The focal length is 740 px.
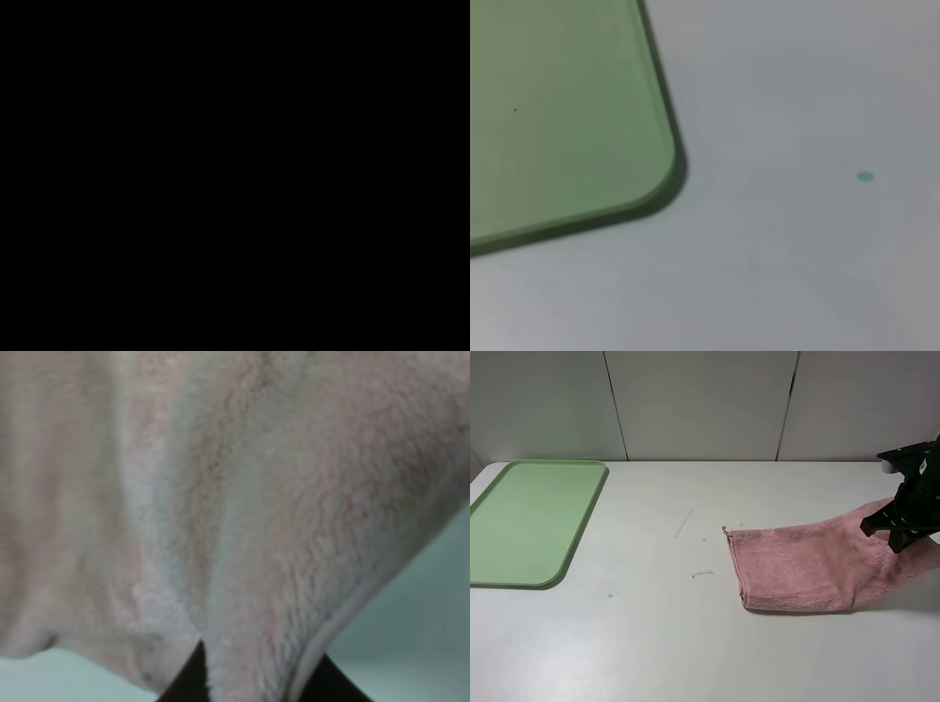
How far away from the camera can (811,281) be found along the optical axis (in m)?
0.380

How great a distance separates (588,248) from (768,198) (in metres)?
0.100

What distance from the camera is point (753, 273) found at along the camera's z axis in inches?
15.09

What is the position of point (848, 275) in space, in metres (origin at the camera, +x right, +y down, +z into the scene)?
(0.073, 0.051, 0.380)

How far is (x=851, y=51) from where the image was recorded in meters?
0.455

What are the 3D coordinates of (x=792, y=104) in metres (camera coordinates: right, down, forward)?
(0.051, -0.042, 0.437)

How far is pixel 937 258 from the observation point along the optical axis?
1.254 ft

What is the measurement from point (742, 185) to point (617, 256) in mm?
79

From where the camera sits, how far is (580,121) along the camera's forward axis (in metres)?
0.436

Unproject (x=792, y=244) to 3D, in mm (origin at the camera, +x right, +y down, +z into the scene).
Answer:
(46, 36, 391)

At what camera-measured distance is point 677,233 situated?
15.66 inches

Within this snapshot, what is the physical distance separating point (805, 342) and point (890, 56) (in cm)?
18.9

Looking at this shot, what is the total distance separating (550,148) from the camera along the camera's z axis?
0.427 m

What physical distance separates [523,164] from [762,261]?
146 mm

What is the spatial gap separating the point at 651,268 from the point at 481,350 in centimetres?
28.2

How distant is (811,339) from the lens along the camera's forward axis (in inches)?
14.32

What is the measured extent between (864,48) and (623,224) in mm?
185

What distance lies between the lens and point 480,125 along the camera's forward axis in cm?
43.7
